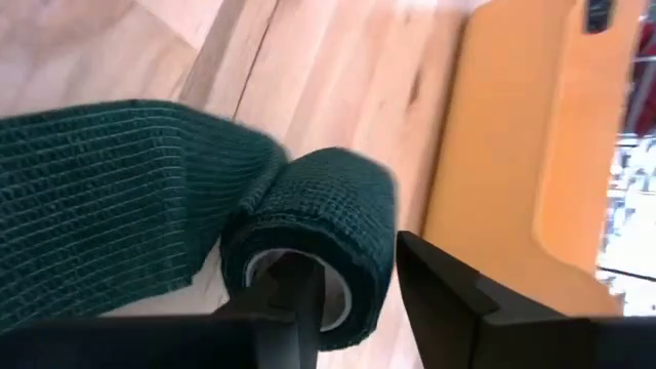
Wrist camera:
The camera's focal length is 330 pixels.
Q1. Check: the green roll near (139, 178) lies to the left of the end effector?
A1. yes

